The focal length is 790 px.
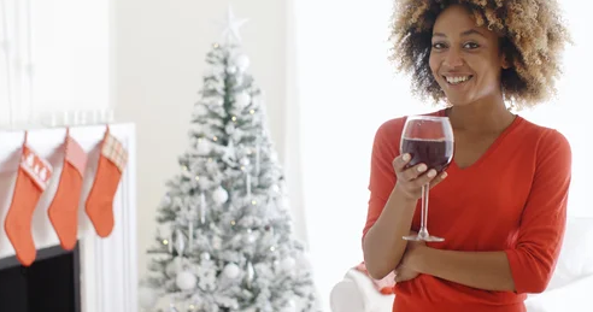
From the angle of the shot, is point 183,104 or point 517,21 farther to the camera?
point 183,104

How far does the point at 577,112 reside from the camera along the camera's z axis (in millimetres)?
3695

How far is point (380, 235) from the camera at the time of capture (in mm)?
1432

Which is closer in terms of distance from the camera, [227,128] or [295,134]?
[227,128]

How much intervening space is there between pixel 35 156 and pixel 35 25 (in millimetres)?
622

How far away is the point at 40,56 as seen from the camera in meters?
3.24

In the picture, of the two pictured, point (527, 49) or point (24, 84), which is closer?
point (527, 49)

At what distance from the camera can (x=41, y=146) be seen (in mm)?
3040

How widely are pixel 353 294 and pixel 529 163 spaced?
1.93 meters

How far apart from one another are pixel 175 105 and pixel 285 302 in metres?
1.58

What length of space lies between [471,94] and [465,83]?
2 cm

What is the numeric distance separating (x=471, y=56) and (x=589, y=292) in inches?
86.2

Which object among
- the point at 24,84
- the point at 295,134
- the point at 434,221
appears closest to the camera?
the point at 434,221

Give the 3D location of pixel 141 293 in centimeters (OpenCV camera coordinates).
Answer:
(-76, 67, 385)

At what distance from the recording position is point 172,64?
4584mm

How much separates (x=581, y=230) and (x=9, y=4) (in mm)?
2562

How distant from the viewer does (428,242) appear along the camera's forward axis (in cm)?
147

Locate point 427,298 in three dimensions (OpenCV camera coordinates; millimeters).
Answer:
(240, 261, 1449)

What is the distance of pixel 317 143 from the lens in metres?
4.36

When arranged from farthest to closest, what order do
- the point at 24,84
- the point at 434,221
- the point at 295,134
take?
the point at 295,134, the point at 24,84, the point at 434,221

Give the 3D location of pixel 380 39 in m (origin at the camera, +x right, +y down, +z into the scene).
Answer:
(0.44, -0.62, 4.17)

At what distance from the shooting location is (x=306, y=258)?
142 inches

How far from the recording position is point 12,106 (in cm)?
310
